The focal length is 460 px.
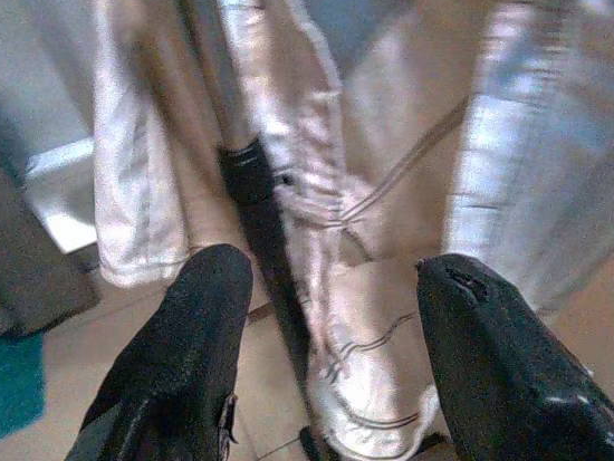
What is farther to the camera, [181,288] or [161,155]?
[161,155]

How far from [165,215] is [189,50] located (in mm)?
117

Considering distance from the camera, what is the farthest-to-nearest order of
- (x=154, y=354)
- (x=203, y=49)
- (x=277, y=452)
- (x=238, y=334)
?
(x=277, y=452)
(x=203, y=49)
(x=238, y=334)
(x=154, y=354)

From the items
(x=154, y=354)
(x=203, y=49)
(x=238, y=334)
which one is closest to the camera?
(x=154, y=354)

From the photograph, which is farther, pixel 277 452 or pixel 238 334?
pixel 277 452

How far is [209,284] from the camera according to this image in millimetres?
79

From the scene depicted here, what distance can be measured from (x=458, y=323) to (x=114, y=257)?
24.5 cm

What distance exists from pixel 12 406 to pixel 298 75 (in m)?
1.08

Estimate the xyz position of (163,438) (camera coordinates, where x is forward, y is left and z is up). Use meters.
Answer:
(0.060, 0.019, -0.028)

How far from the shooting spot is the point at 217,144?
9.07 inches

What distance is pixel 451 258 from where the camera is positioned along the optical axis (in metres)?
0.09

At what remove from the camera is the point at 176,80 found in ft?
0.71

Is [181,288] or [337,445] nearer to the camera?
[181,288]

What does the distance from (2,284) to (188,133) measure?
3.012 ft

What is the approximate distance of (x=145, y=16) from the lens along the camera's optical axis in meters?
0.20

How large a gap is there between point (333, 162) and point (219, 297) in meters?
0.17

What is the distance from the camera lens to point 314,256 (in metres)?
0.28

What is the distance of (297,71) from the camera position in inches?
8.44

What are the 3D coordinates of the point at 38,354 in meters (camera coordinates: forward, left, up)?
(1.067, 0.646, -0.298)

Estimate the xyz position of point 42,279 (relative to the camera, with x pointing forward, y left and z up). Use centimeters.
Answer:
(98.6, 58.5, -10.9)

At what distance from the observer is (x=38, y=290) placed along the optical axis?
98.8cm

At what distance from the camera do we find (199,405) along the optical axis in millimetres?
64
